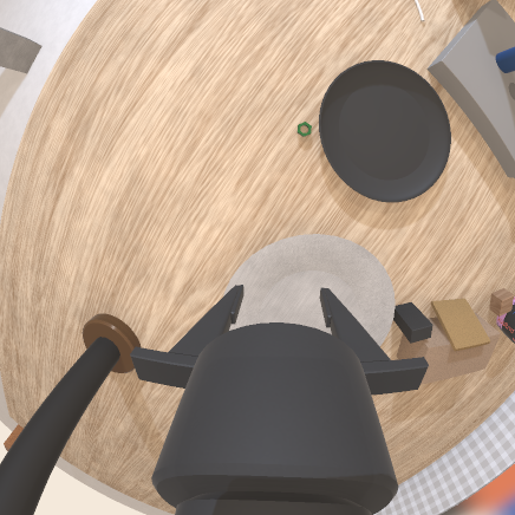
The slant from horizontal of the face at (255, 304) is 21°.
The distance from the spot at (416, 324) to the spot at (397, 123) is 21.2 centimeters.
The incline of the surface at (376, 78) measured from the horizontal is 17°.
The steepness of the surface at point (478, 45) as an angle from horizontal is 0°.
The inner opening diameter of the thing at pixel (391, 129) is 14.4 centimeters.
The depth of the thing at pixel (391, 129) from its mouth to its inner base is 1.2 centimeters.
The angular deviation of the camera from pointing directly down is 19°.
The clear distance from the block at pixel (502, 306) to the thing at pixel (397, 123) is 20.3 centimeters.
